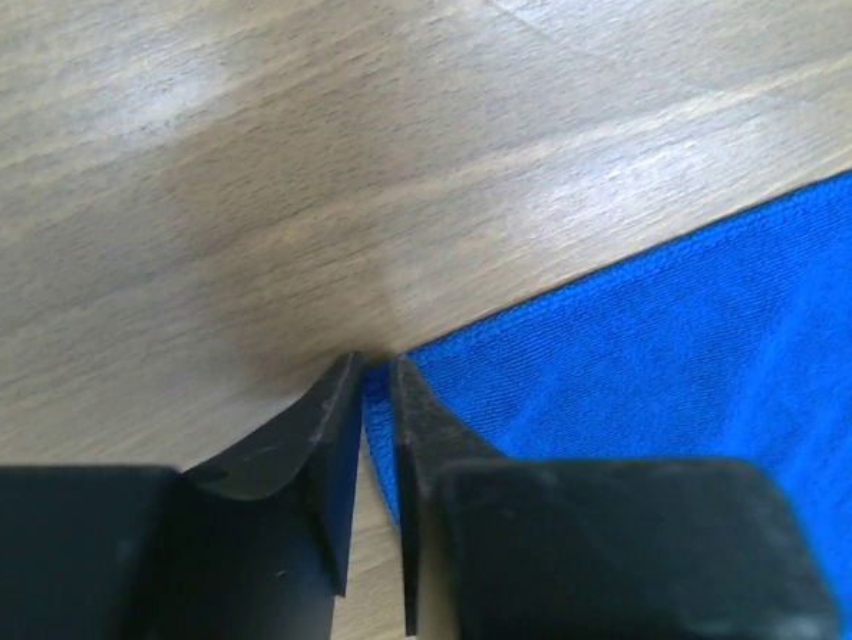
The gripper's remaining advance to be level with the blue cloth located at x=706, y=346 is 1.6cm.
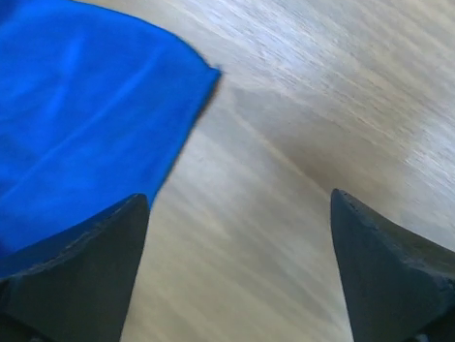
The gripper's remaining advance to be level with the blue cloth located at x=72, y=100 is 9.6cm.
